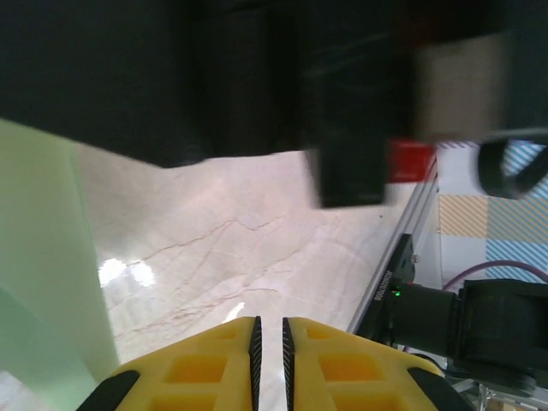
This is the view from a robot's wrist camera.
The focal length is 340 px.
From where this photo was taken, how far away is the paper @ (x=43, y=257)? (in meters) 0.094 m from the camera.
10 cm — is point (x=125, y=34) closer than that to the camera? yep
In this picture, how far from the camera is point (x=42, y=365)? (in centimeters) 9.6 cm from the camera.
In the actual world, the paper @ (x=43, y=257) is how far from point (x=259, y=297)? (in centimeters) It's about 10.9 cm.
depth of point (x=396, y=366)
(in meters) Point (x=396, y=366) sits about 0.062 m away.
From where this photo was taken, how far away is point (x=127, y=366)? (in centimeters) Maybe 6.4 cm.
